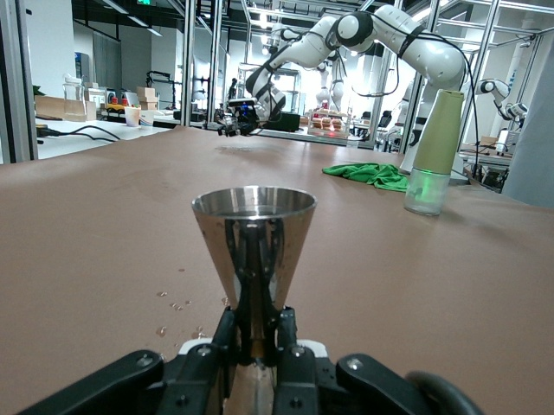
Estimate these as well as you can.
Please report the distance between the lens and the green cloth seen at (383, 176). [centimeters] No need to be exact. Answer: I'd estimate 90 cm.
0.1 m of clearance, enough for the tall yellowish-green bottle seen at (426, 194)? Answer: Yes
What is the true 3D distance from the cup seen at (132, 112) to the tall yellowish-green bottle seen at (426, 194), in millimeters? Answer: Around 1451 mm.
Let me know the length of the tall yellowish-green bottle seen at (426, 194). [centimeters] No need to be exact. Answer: 23 cm end to end.
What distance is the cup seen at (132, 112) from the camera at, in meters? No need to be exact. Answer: Somewhere near 1.61 m.
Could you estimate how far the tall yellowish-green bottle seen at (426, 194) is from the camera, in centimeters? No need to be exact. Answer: Estimated at 65 cm.
